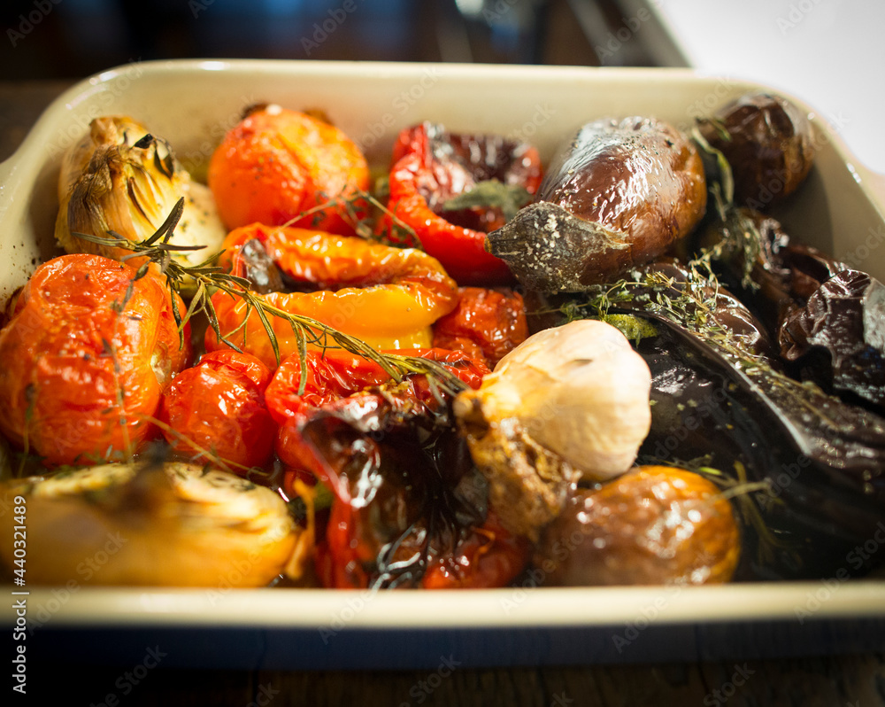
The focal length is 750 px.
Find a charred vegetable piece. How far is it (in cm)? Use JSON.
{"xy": [404, 500], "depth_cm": 20.4}
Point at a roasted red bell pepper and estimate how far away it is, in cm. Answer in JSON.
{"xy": [452, 177], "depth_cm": 29.0}
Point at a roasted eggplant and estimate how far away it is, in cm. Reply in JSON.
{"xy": [604, 206], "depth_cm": 22.7}
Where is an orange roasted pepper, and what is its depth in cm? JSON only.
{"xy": [350, 298], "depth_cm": 24.4}
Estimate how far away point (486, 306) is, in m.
0.26
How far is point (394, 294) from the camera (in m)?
0.24
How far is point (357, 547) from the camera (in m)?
0.20
